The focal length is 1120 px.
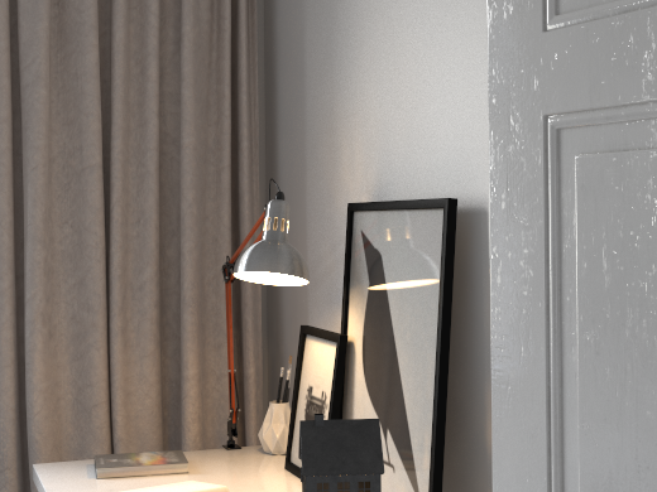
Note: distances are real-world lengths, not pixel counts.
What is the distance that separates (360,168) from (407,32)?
0.37m

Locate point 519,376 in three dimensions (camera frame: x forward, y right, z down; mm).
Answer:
(1556, 265, 181)

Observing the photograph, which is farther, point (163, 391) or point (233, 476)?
point (163, 391)

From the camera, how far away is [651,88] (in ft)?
4.36

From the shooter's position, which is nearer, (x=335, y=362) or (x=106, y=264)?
(x=335, y=362)

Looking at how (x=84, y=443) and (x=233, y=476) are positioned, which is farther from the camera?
(x=84, y=443)

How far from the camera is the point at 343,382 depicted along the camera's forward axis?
7.93 feet

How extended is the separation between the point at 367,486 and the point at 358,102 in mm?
916

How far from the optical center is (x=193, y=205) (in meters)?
2.94

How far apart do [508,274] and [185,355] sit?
1.50m

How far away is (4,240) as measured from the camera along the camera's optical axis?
9.20 feet

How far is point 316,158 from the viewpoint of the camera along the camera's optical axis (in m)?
2.77

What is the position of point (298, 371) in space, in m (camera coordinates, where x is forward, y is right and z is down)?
(2.60, -0.07, 0.29)

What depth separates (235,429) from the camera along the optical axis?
2.85 m

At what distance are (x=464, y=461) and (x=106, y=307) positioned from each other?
1.21m

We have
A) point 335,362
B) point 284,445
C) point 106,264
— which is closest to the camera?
point 335,362

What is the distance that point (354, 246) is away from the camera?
2.40 meters

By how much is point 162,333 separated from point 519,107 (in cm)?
168

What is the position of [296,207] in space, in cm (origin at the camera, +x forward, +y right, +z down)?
(293, -8, -10)

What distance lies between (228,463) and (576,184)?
1.48m

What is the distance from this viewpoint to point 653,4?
52.1 inches

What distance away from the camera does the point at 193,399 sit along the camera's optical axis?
2913 millimetres

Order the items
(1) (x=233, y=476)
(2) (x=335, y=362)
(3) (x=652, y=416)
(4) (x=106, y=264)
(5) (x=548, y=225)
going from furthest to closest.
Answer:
(4) (x=106, y=264)
(1) (x=233, y=476)
(2) (x=335, y=362)
(5) (x=548, y=225)
(3) (x=652, y=416)
